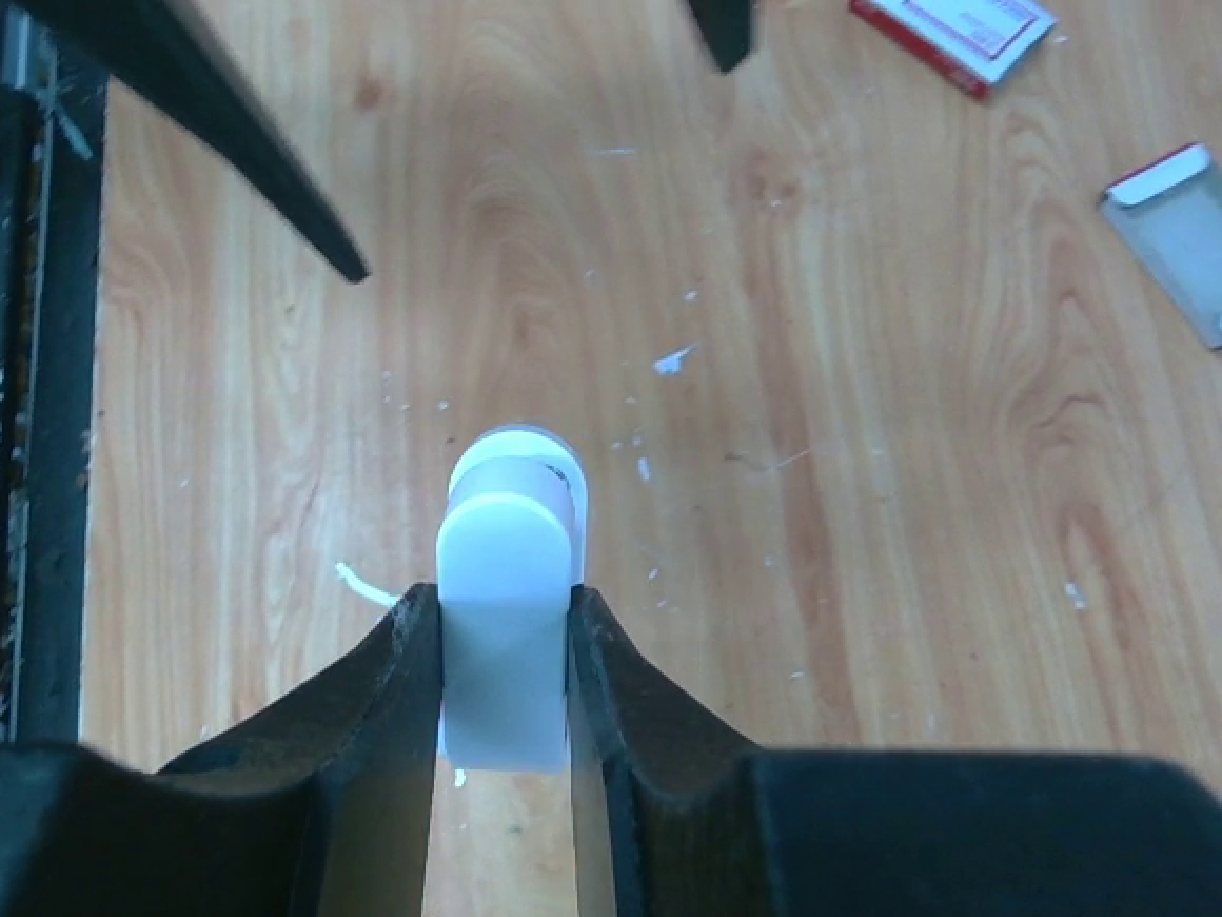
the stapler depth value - 5.1 inches
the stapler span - 2.5 inches
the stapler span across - 0.8 inches
